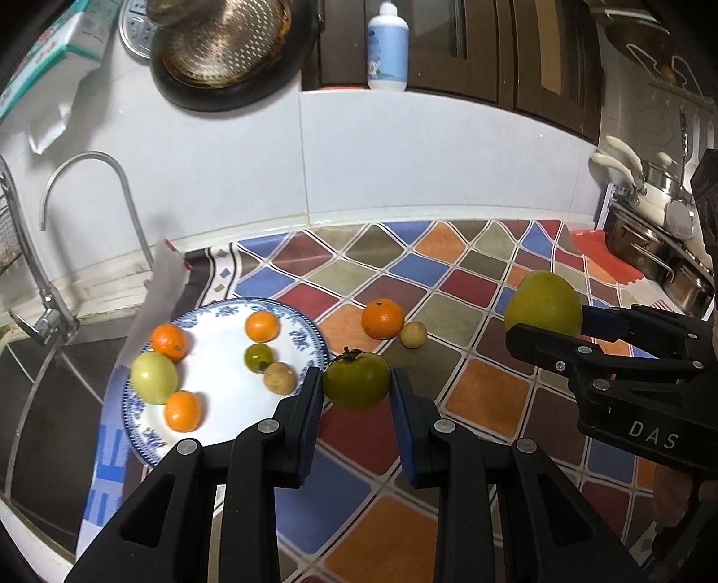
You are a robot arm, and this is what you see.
### I'd like the distance from the camera to the small pale yellow round fruit at column 413, row 334.
25 cm

### The blue-and-white patterned porcelain plate at column 310, row 332 is less than 56 cm from camera, true? (Y/N)
Y

### I'd like the distance from the camera to the dry calyx at column 351, row 355.
12 cm

### How much is the distance from the dry calyx at column 351, row 355 to the blue-and-white patterned porcelain plate at column 310, row 332?
15 cm

### The diamond-patterned multicolour mat at column 449, row 310 is how far from the small pale yellow round fruit at column 413, row 334?
8 cm

### Find the real distance, not the image one, between the spot at column 291, row 421 and the spot at column 234, row 314.
25 cm

### From the viewpoint of this shot, is the diamond-patterned multicolour mat at column 449, row 310 under 55 cm away? (Y/N)
Y

